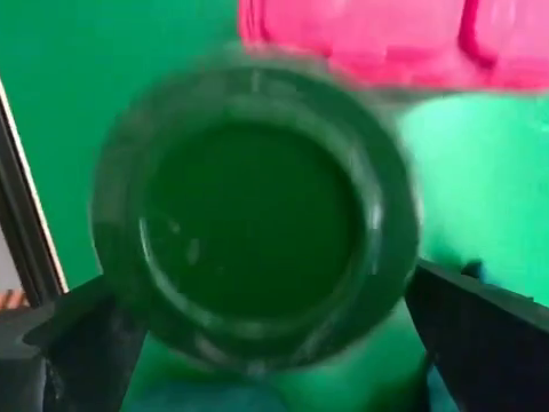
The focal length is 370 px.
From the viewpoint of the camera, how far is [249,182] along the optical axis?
6.1 centimetres

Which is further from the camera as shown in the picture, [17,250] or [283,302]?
[17,250]

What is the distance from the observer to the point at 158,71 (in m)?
0.146

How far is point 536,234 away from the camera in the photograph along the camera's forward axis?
15.4cm

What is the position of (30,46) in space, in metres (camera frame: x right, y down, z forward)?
(-0.101, -0.066, 0.146)

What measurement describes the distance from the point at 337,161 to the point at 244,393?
0.143 metres

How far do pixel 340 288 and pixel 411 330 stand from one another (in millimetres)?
118

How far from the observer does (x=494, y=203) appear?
15.2 cm

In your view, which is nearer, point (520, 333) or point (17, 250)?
point (520, 333)

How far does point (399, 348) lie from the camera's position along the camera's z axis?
168 mm

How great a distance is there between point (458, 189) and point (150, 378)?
0.165m

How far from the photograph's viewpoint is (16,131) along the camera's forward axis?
0.153 m

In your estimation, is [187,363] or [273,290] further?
[187,363]

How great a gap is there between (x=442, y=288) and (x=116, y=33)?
14.6cm

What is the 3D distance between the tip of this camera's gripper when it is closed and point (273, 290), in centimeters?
4.5

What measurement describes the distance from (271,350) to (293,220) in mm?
24

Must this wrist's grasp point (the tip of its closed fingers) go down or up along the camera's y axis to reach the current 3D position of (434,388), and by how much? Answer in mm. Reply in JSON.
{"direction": "down", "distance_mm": 59}

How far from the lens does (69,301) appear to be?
0.234 ft

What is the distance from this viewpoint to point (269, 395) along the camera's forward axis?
17.0 cm

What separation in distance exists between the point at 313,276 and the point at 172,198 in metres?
0.028

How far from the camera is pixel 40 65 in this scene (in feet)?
0.483

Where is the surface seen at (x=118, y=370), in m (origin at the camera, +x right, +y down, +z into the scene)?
(-0.035, 0.037, 0.080)

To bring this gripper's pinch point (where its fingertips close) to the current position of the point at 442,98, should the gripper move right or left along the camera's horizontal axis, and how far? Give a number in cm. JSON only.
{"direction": "right", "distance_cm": 6.1}

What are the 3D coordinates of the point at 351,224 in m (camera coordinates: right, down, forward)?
(0.013, 0.003, 0.063)

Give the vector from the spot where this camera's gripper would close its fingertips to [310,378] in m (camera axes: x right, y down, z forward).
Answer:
(0.014, 0.061, 0.064)
